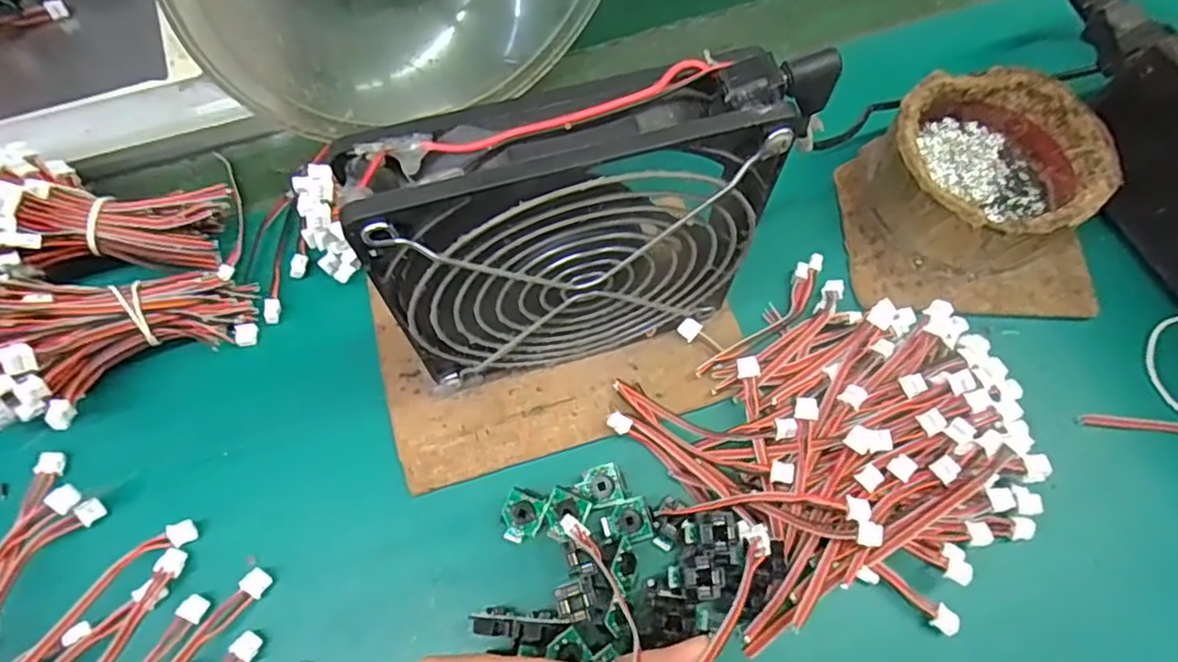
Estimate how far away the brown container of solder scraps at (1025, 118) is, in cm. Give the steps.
Endpoints: (894, 147), (1116, 147)
True span ≈ 9.6 cm
Span in the image = 1116 - 894 = 222 px
Focal length ≈ 660 px
Depth = focal length × true span / span in the image = 660 × 9.6 / 222 = 28.5 cm
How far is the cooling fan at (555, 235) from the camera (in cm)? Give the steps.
Endpoints: (333, 174), (842, 62)
True span ≈ 17.1 cm
Span in the image = √((842 - 333)² + (174 - 62)²) = 521 px
Depth = focal length × true span / span in the image = 660 × 17.1 / 521 = 21.7 cm
